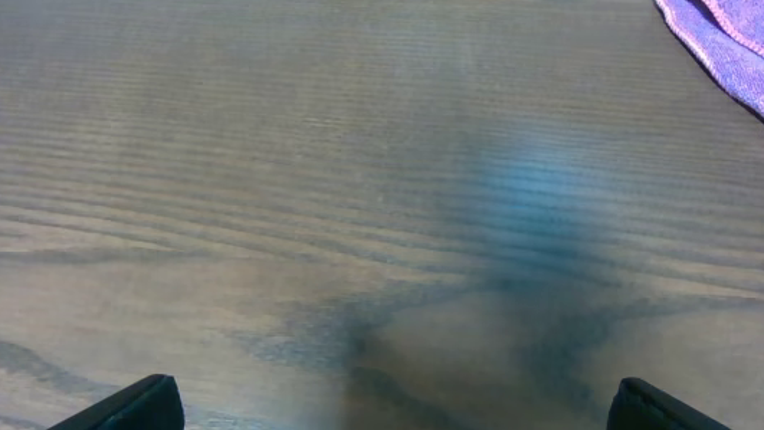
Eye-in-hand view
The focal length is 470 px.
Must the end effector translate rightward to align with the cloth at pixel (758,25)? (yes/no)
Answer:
yes
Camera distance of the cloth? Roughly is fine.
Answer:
The distance between the lens and the cloth is 10 inches.
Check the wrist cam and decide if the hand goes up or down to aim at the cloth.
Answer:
In image space, the end effector points at the cloth after moving up.
